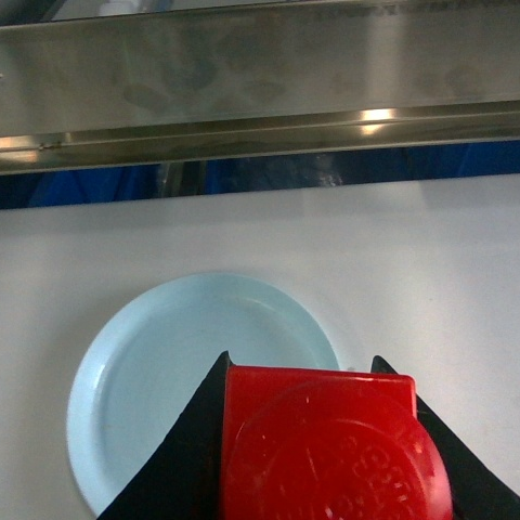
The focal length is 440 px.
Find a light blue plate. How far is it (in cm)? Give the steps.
Pixel: (152, 354)
Edges: (67, 436), (292, 299)
Apparent span = √((292 − 67)² + (436 − 299)²) = 263 px
True span ≈ 17.8 cm
Distance from the camera = focal length × true span / apparent span = 440 × 17.8 / 263 = 29.8 cm
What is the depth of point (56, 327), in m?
0.341
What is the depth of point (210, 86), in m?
0.268
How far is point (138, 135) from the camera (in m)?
0.302
